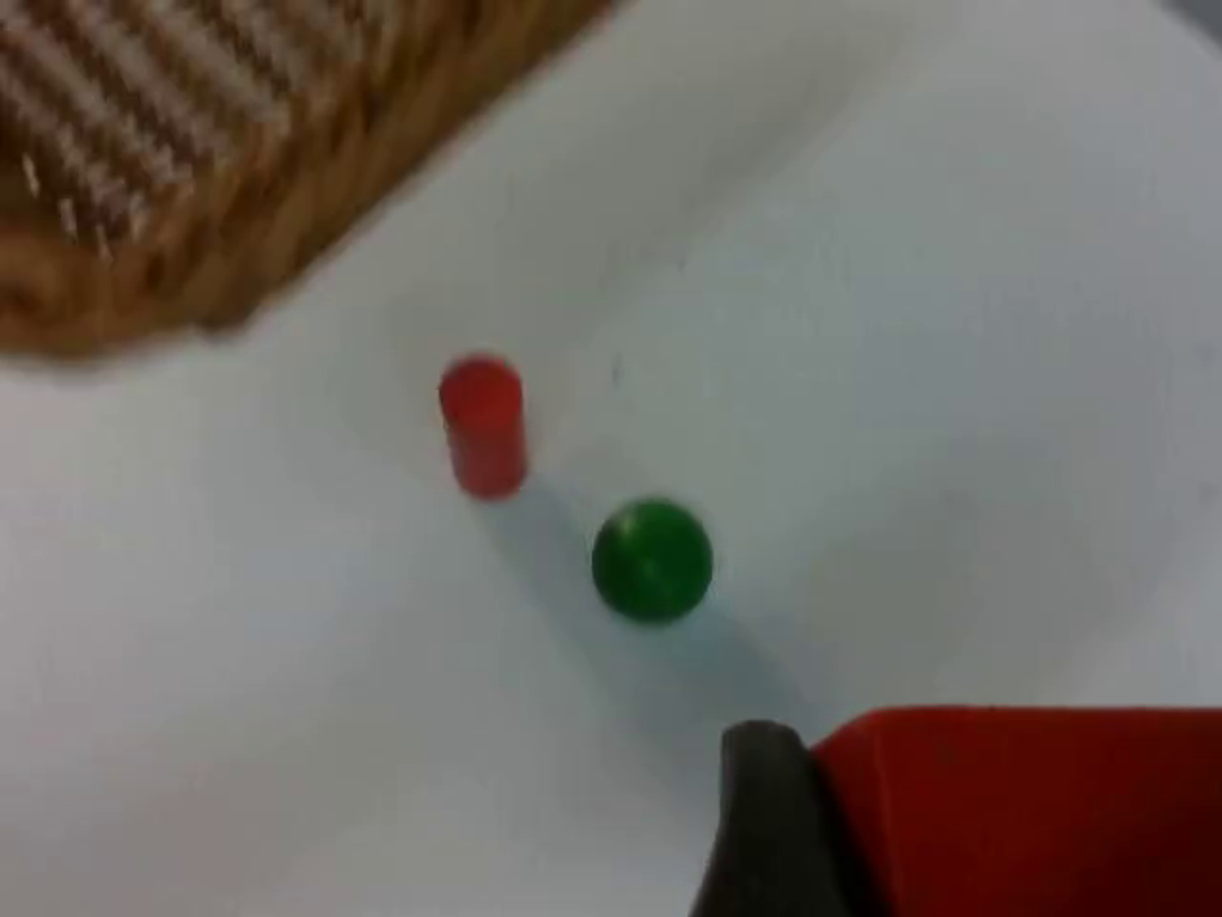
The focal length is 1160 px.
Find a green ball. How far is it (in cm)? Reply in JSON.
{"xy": [652, 549], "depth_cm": 40.2}
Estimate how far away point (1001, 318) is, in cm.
49.2
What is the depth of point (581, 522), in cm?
44.8
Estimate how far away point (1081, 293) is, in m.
0.498
